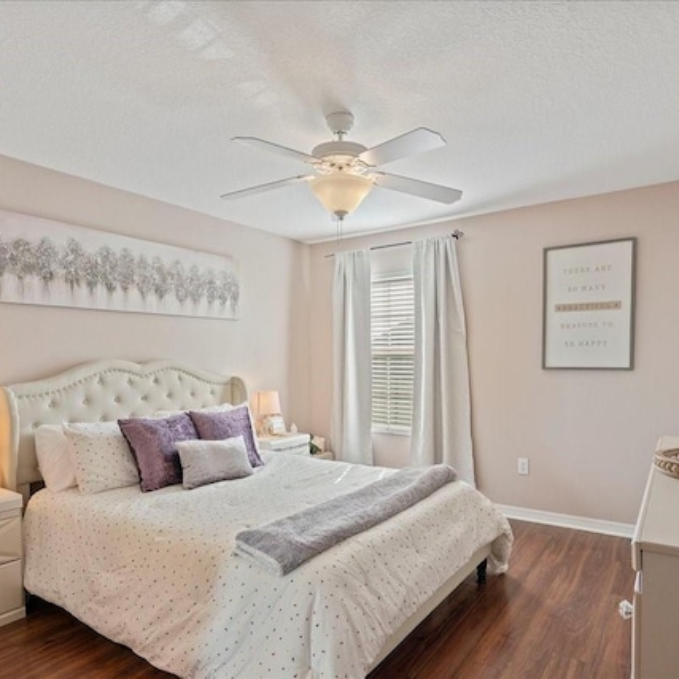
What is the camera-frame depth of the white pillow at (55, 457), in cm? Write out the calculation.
Opposite edges: (46, 424), (62, 491)
Actual size across the line of sight ≈ 39.0 cm
Apparent size = √((62 − 46)² + (491 − 424)²) = 69 px
Focal length ≈ 510 px
Depth = focal length × actual size ÷ apparent size = 510 × 39.0 ÷ 69 = 288.3 cm
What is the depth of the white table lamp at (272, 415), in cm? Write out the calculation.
Opposite edges: (265, 390), (273, 435)
Actual size across the line of sight ≈ 40.4 cm
Apparent size = √((273 − 265)² + (435 − 390)²) = 46 px
Depth = focal length × actual size ÷ apparent size = 510 × 40.4 ÷ 46 = 447.9 cm
